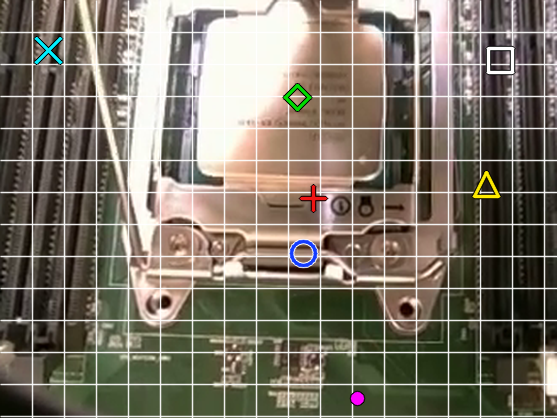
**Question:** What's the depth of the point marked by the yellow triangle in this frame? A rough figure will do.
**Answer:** roughly 15 centimeters

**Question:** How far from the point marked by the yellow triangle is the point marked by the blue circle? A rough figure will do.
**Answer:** roughly 5 centimeters

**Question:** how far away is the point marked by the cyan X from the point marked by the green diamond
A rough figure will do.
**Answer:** roughly 6 centimeters

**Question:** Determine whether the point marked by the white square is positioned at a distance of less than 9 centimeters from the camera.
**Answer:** no

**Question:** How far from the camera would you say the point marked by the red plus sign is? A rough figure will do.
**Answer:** roughly 15 centimeters

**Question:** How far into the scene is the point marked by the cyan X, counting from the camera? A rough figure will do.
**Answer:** roughly 17 centimeters

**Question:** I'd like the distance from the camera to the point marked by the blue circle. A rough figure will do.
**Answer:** roughly 15 centimeters

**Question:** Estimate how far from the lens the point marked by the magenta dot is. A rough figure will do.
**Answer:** roughly 15 centimeters

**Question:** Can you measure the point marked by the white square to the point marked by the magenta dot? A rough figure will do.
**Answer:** roughly 9 centimeters

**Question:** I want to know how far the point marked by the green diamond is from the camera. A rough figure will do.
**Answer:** roughly 15 centimeters

